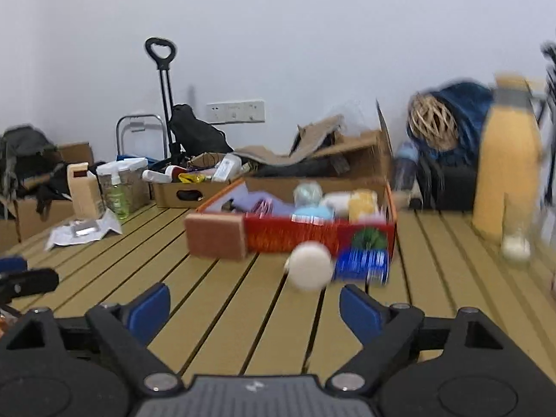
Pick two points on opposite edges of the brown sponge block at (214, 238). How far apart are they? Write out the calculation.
True size ≈ 7.5 cm
Edge pixels: (214, 258), (216, 213)
Size in the image = √((216 − 214)² + (258 − 213)²) = 45 px
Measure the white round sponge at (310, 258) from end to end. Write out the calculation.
True size ≈ 6.6 cm
Edge pixels: (310, 241), (310, 290)
Size in the image = 290 − 241 = 49 px
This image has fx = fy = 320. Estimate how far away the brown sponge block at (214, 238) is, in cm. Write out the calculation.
Distance from the camera = focal length × true size / size in the image = 320 × 7.5 / 45 = 53.3 cm
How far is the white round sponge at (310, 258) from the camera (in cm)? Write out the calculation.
Distance from the camera = focal length × true size / size in the image = 320 × 6.6 / 49 = 43.1 cm
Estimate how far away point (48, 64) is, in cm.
145.4
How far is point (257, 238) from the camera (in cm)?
51.7
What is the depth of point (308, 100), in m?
1.191
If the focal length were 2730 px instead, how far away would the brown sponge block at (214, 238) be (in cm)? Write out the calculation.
Distance from the camera = focal length × true size / size in the image = 2730 × 7.5 / 45 = 455.0 cm
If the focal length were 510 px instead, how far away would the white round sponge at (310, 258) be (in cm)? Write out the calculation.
Distance from the camera = focal length × true size / size in the image = 510 × 6.6 / 49 = 68.7 cm
